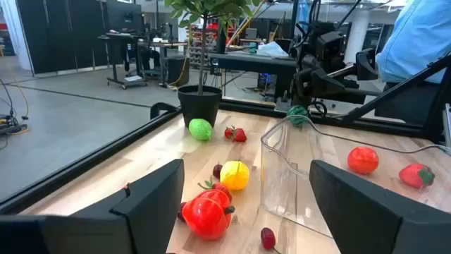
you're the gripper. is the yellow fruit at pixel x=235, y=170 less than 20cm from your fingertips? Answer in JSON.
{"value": false}
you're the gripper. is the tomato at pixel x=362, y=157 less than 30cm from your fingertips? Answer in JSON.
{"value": false}
